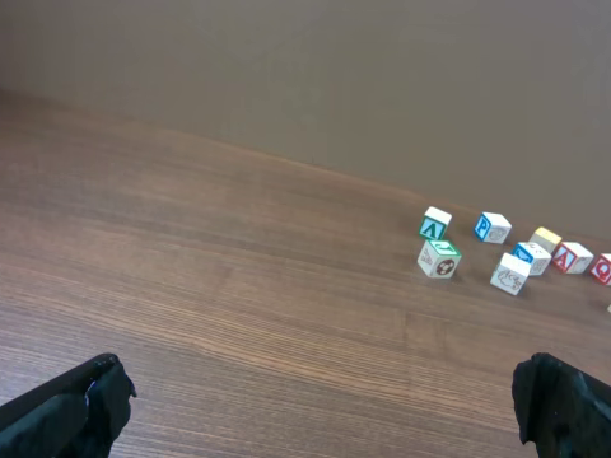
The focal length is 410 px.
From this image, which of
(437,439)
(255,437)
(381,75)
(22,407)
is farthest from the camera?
(381,75)

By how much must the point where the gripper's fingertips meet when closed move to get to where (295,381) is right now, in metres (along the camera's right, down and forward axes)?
(-0.011, 0.073, 0.195)

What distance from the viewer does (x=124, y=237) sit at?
38.8 centimetres

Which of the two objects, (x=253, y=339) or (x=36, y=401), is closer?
(x=36, y=401)

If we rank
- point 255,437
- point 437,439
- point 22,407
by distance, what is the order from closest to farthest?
point 22,407, point 255,437, point 437,439

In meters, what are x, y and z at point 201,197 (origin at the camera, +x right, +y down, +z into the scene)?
(-0.117, -0.035, 0.475)

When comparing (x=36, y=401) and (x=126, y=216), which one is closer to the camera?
(x=36, y=401)

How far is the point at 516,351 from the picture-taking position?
362 millimetres

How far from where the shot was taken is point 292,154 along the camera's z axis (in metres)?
0.611

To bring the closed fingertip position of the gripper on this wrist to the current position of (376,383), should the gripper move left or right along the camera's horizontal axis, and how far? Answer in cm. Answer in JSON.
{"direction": "right", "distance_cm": 4.8}

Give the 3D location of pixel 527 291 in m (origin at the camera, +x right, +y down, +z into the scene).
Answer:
(0.248, 0.070, 0.446)

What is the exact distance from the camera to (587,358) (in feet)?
1.221

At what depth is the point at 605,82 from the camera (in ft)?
1.637

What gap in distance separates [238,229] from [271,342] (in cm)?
15.4

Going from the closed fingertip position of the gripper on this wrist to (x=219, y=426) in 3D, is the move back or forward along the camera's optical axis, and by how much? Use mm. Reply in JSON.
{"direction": "forward", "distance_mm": 157}

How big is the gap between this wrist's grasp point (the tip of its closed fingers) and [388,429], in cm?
21.0

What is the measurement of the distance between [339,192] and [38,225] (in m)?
0.338

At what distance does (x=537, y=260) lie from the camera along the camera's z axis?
462 mm

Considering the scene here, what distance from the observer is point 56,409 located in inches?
2.97

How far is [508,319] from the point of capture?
1.301 feet

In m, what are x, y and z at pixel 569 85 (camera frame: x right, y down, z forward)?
(0.339, -0.184, 0.508)

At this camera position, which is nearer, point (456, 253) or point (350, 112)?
point (456, 253)

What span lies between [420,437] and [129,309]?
0.227 m

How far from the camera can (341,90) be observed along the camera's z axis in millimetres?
554

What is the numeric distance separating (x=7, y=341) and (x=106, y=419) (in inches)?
9.32

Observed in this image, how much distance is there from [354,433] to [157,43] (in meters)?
0.531

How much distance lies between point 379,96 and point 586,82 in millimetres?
261
